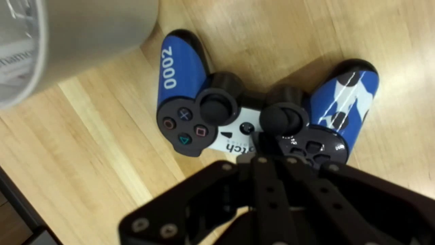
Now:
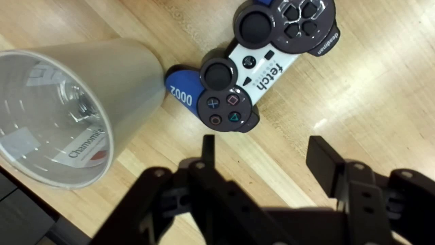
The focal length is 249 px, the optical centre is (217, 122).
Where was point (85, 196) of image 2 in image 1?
[17, 131]
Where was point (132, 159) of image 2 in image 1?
[86, 103]
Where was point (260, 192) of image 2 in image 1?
hidden
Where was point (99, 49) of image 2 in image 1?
out of view
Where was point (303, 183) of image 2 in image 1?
hidden
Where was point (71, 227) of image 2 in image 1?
hidden
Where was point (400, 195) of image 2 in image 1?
on the gripper
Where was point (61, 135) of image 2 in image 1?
out of view
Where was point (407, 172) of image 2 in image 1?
on the gripper
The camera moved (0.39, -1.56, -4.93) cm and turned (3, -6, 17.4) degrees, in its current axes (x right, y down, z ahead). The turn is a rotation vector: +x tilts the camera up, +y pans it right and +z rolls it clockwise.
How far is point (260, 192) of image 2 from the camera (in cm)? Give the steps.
Same point in image 1: hidden, so can't triangulate
Depth ≈ 30.0 cm
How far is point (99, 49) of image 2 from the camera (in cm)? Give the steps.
Same point in image 1: out of view, so can't triangulate
Depth ≈ 18.6 cm
